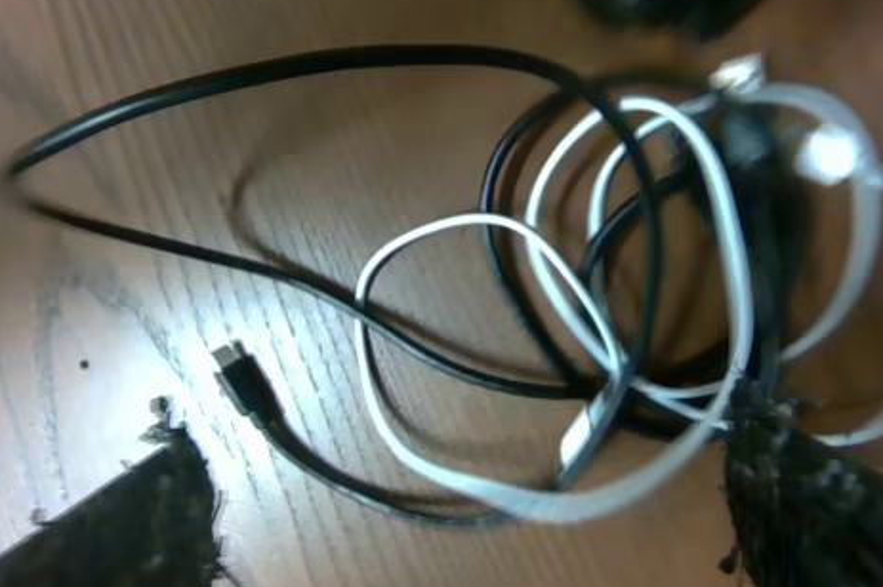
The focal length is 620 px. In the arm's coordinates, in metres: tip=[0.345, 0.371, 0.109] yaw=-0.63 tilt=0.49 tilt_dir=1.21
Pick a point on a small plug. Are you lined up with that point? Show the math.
Small plug: pixel (246, 385)
Where the gripper would land: (498, 367)
Offset right in the image ~ -0.091 m
Offset up in the image ~ -0.009 m
Image right, in the arm's axes = (cos(yaw), sin(yaw)) = (cos(-0.63), sin(-0.63)) = (0.808, -0.589)
Image up, in the arm's axes = (-sin(yaw), cos(yaw)) = (0.589, 0.808)
Move = offset right * image right + offset up * image up = -0.091 * (0.808, -0.589) + (-0.009) * (0.589, 0.808) = (-0.079, 0.046) m
Target = tip + move = (0.345, 0.371) + (-0.079, 0.046) = (0.266, 0.417) m
Length of the move = sqrt((-0.079)**2 + 0.046**2) = 0.091 m
Lined up (within 0.02 m)? 0.091 >= 0.02, so no
